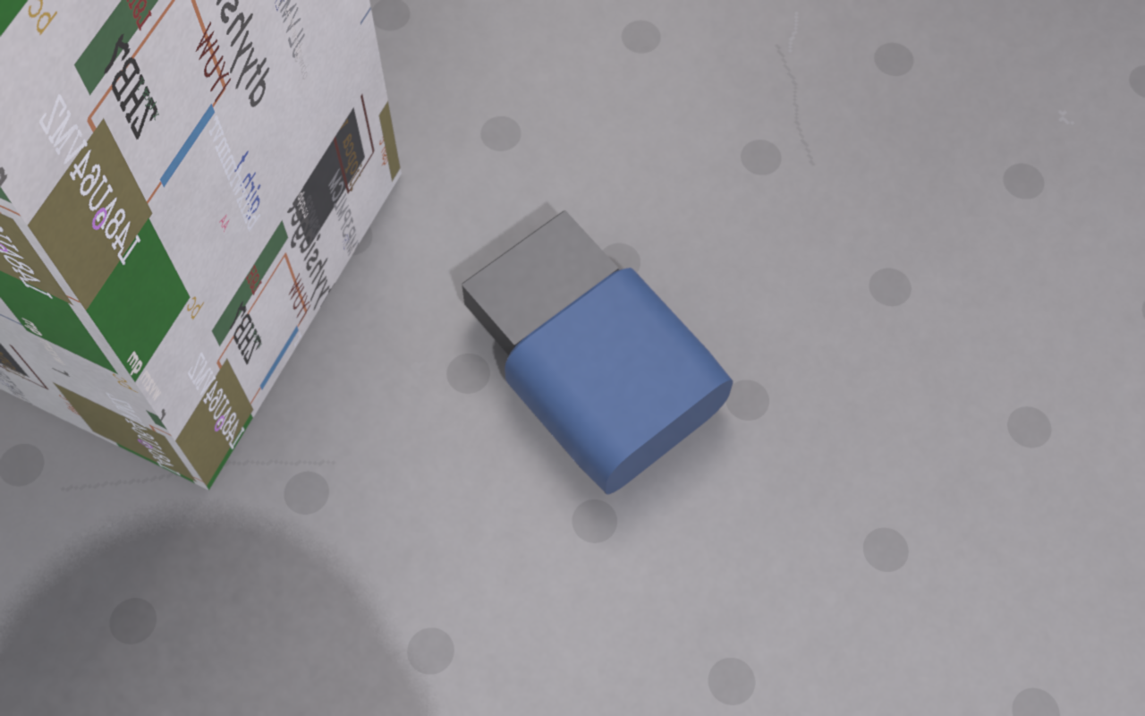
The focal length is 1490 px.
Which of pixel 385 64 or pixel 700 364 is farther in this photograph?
pixel 385 64

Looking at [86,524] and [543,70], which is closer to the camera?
[86,524]

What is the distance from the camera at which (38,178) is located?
0.15 m

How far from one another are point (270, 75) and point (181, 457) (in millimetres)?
63

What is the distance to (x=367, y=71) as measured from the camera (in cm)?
22.5

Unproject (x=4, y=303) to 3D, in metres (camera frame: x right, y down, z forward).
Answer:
(-0.072, -0.007, 0.190)

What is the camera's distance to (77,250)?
6.58 inches

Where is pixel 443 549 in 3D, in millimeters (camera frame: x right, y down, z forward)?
(-20, 30, 235)

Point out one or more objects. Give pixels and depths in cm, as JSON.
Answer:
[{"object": "plug", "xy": [595, 352], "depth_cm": 23.2}]

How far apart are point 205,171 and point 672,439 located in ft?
0.28

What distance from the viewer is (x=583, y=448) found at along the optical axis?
22.9 centimetres

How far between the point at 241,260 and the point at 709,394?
0.241 feet

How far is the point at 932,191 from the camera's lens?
0.857 feet

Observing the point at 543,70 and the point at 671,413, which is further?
the point at 543,70

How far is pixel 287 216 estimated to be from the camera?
0.22 meters

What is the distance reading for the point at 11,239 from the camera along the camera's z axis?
0.16 metres

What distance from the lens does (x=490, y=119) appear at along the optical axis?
0.872 feet

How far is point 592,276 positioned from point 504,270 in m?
0.01
